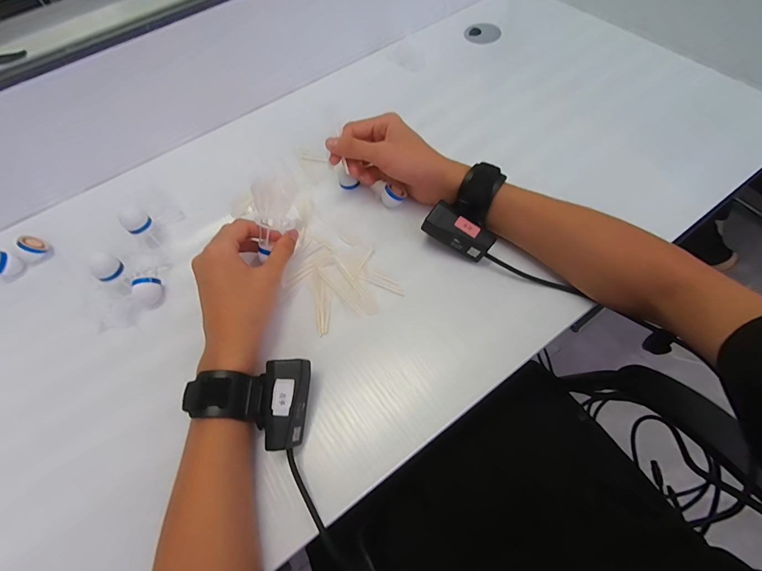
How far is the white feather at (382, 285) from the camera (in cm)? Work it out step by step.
Endpoints: (359, 277), (404, 296)
Real span: about 5.1 cm
Apparent span = sqrt((404 - 359)^2 + (296 - 277)^2) = 49 px
Focal length: about 350 px
Distance from the camera = focal length * real span / apparent span = 350 * 5.1 / 49 = 36.4 cm
